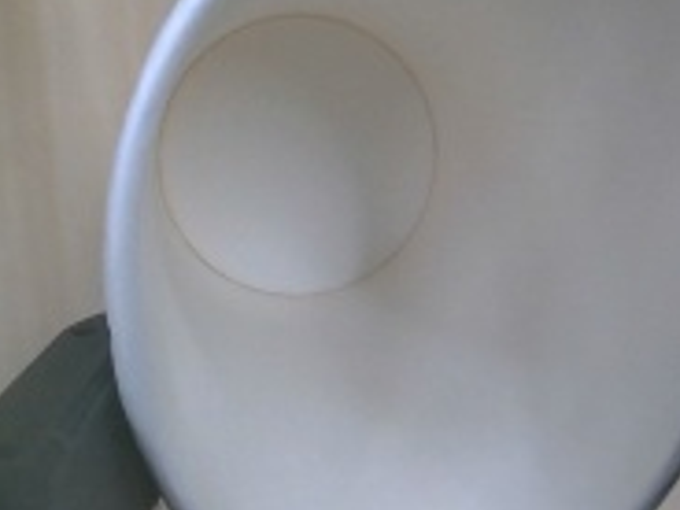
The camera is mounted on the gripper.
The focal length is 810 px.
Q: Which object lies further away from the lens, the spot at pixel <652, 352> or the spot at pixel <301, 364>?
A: The spot at pixel <301, 364>
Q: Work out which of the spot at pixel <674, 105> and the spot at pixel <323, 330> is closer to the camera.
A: The spot at pixel <674, 105>
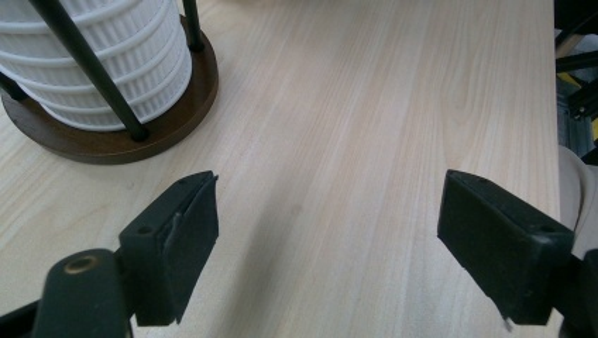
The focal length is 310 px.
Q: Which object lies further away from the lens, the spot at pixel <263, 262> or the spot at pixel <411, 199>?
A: The spot at pixel <411, 199>
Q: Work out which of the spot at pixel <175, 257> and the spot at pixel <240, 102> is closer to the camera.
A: The spot at pixel <175, 257>
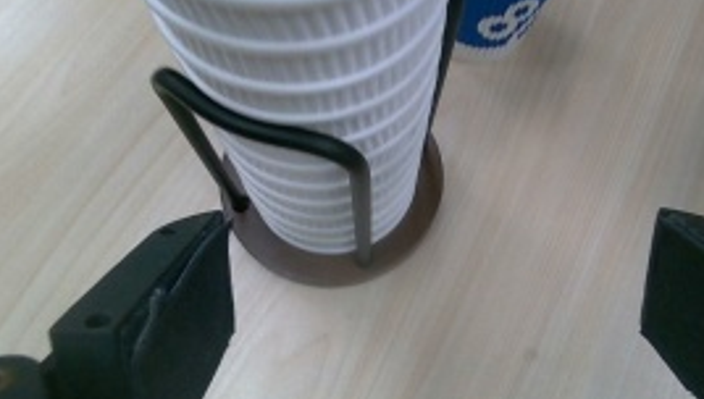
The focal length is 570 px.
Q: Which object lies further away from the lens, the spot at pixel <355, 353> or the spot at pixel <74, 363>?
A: The spot at pixel <355, 353>
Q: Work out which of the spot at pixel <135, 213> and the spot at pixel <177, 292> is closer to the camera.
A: The spot at pixel <177, 292>
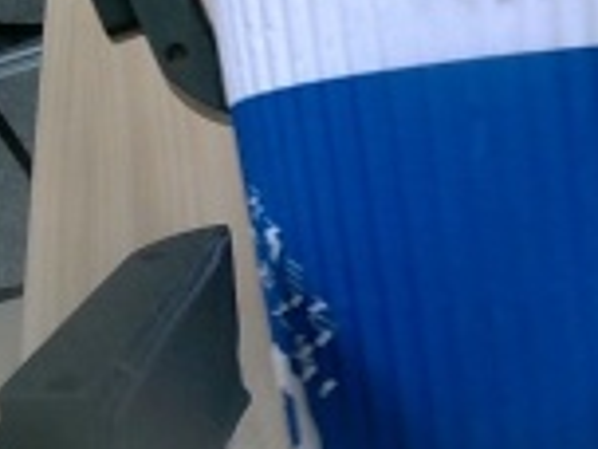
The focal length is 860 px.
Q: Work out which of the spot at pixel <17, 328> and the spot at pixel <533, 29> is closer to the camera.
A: The spot at pixel <533, 29>
